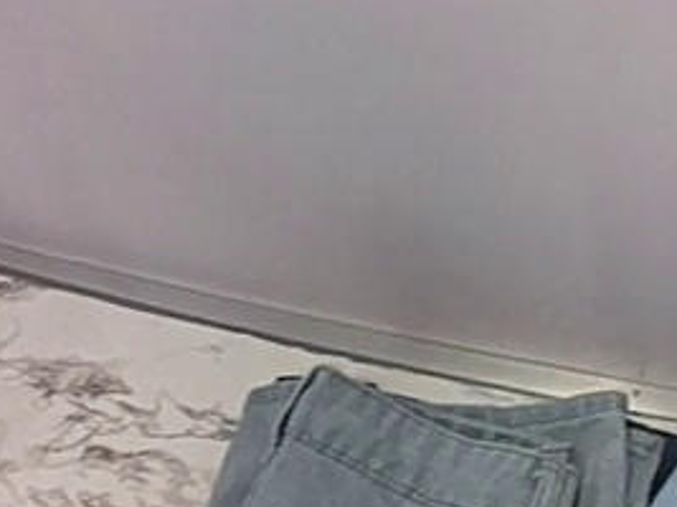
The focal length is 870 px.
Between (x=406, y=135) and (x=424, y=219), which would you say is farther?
(x=424, y=219)

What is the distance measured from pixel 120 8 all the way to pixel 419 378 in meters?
0.293

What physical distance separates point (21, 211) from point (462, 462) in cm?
41.8

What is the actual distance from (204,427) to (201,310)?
95 mm

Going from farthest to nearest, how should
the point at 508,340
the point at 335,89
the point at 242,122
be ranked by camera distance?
1. the point at 508,340
2. the point at 242,122
3. the point at 335,89

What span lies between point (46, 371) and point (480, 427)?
13.37 inches

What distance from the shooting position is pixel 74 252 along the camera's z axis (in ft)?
2.248

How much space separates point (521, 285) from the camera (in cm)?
49.7

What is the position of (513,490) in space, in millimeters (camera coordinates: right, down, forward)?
(85, 118, 416)

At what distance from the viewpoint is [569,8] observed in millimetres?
341

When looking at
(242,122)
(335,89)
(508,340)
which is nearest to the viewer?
(335,89)

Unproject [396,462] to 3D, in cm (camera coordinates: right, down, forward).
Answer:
(2.9, 10.7, 44.0)

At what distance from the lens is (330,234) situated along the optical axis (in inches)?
20.79

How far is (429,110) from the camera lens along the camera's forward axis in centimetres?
41.7

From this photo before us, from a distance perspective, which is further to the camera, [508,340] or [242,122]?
[508,340]

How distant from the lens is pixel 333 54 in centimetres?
41.2

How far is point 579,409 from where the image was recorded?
17.55 inches

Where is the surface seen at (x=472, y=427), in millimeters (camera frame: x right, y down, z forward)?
(69, 91, 448)

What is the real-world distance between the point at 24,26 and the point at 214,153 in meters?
0.138

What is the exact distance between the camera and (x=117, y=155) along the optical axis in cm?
55.1

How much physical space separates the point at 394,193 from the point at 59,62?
21.6cm

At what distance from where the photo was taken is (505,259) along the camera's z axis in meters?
0.483
